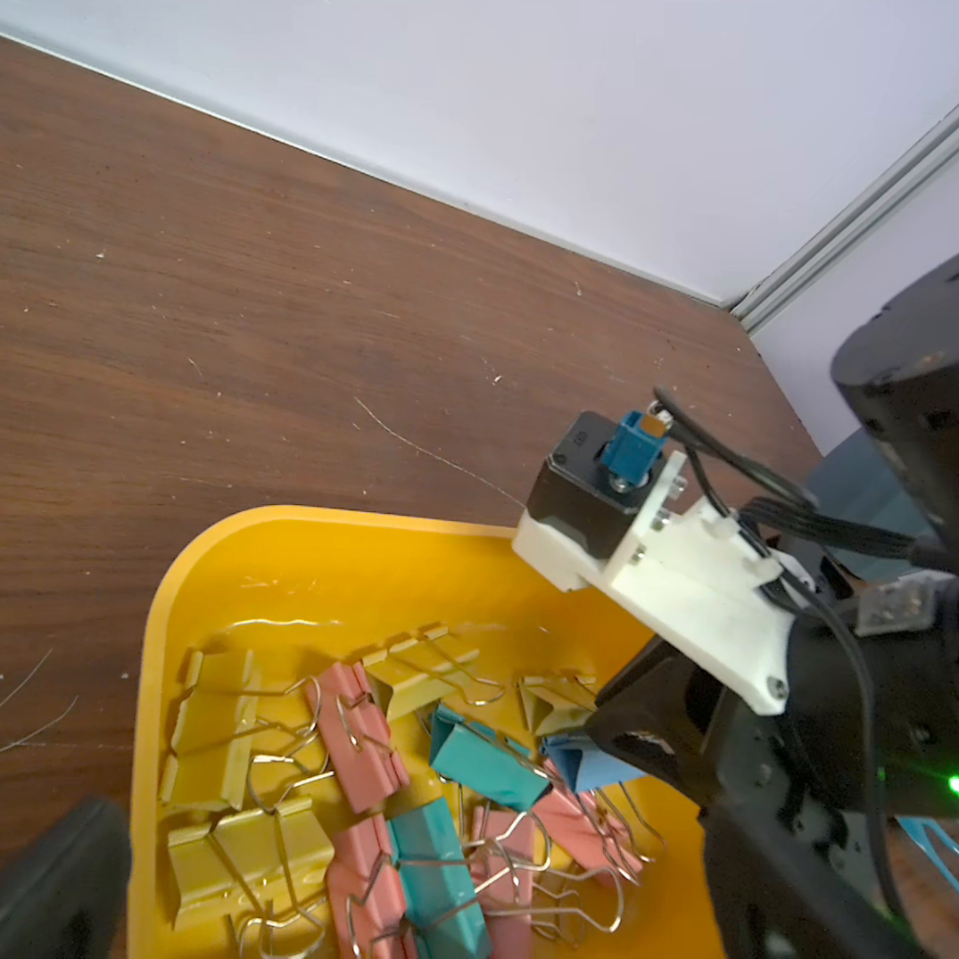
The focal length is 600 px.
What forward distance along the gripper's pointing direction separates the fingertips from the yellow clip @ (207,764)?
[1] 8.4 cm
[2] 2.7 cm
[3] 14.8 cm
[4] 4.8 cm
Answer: [1]
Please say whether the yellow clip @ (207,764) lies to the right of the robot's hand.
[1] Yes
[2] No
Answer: [2]
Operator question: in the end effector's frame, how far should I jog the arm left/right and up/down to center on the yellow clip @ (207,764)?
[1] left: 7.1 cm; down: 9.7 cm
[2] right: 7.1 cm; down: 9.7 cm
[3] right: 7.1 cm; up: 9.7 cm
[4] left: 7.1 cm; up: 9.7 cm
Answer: [1]
